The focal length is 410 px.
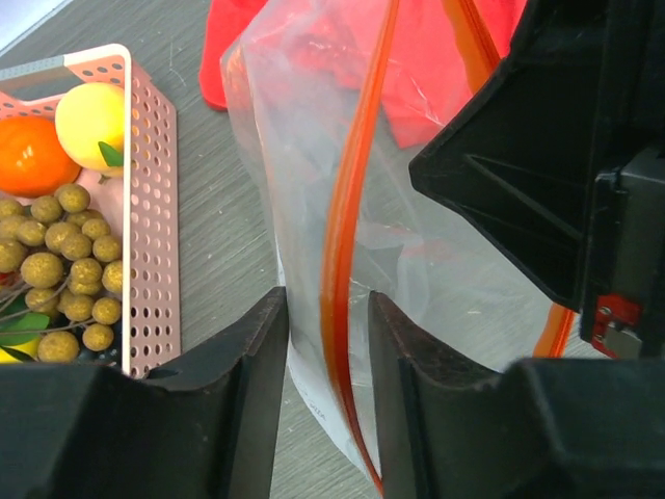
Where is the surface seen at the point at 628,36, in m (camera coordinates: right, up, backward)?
(0.045, 0.033, -0.061)

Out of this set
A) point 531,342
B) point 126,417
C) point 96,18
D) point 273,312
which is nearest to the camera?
point 126,417

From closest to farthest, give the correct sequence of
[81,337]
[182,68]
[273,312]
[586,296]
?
[586,296]
[273,312]
[81,337]
[182,68]

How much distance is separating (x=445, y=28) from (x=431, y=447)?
37.6 centimetres

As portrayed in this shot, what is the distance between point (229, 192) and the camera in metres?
0.384

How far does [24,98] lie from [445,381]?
520 mm

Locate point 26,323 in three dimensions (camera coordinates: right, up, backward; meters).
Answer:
(-0.243, -0.057, -0.319)

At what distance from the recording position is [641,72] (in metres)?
0.063

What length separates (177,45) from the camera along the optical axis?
0.422 metres

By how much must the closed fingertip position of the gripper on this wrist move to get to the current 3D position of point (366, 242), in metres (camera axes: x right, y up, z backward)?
(0.030, 0.024, -0.200)

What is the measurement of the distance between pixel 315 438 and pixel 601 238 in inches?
11.99

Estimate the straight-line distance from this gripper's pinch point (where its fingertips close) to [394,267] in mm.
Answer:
200

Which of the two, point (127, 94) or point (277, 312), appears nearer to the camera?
point (277, 312)

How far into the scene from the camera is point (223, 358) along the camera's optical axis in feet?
0.275

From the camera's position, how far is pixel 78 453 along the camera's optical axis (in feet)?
0.108

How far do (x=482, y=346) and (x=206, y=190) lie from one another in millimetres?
282

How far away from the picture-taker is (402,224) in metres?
0.346

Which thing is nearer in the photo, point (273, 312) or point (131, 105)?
point (273, 312)

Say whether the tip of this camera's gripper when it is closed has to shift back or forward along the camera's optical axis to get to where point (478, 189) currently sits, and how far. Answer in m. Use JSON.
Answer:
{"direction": "back", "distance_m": 0.020}

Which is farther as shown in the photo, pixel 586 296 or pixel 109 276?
pixel 109 276

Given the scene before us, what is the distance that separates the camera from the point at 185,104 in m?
0.409

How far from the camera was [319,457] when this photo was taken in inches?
12.99

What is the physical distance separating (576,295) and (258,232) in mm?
300

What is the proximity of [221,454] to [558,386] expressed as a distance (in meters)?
0.053

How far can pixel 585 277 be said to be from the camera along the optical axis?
0.088 meters

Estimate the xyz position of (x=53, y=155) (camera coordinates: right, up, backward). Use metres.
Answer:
(-0.266, 0.091, -0.384)

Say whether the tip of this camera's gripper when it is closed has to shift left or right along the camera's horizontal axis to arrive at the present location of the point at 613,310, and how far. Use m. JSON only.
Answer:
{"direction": "right", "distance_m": 0.062}
